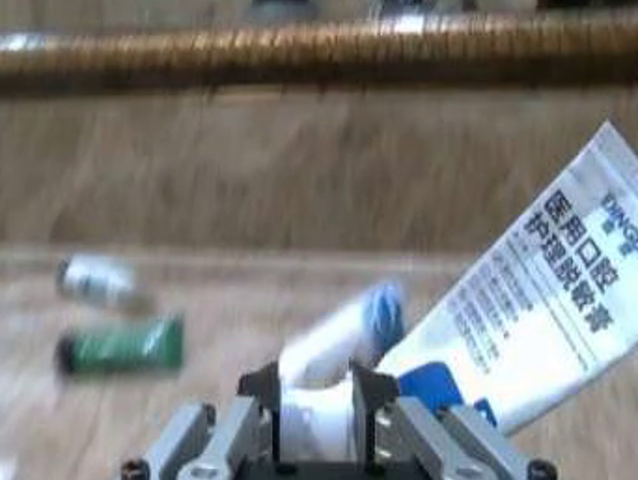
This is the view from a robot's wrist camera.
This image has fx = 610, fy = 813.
1. Find the depth of the surface at column 204, row 71. Answer in centimeters.
57.9
2. What is the distance between the camera and the surface at column 172, row 338 in centimeters?
48.9
3. The surface at column 353, row 62 is how far from the camera in centimeters?
55.8
